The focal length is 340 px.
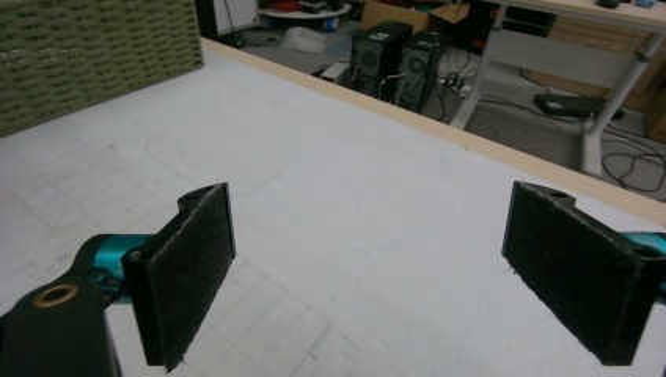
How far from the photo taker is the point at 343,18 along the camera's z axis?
10.078 feet

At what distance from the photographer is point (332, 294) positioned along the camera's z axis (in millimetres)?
237

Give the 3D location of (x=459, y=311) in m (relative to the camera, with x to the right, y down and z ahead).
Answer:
(0.087, 0.085, 0.233)

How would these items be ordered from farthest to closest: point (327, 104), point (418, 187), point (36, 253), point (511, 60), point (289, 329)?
1. point (511, 60)
2. point (327, 104)
3. point (418, 187)
4. point (36, 253)
5. point (289, 329)

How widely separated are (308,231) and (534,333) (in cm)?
17.4

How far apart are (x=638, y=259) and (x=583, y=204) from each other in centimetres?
32.7

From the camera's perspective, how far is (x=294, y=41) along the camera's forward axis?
98.24 inches

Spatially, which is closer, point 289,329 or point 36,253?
point 289,329

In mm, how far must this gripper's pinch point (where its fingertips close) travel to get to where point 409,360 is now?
141

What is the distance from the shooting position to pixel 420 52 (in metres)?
1.607

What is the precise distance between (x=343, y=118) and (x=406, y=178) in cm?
12.6

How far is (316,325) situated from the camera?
0.219 meters

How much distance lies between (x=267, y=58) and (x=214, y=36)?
880mm

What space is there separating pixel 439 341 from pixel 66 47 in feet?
1.497

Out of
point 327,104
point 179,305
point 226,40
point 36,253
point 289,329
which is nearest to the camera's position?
point 179,305

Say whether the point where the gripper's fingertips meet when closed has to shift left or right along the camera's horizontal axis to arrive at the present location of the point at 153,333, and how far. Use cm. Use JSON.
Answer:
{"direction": "left", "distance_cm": 4.1}

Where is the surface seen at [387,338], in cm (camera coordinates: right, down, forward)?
(3.5, 9.5, 21.6)

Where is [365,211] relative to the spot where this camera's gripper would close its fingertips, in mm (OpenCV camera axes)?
(20, 14, 189)

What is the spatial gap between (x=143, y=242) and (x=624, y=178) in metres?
1.931

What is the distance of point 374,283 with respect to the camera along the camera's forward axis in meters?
0.246

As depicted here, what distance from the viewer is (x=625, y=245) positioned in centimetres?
6.4

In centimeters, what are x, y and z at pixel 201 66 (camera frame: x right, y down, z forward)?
(-19.8, -18.3, 51.4)

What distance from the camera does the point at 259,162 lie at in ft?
1.135

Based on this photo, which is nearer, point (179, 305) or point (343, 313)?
point (179, 305)

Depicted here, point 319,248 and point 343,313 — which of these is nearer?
point 343,313

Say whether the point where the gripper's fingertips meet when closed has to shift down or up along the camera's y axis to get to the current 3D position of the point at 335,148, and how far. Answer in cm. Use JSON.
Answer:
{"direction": "up", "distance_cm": 4.9}

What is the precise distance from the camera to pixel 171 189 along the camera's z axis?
0.307 meters
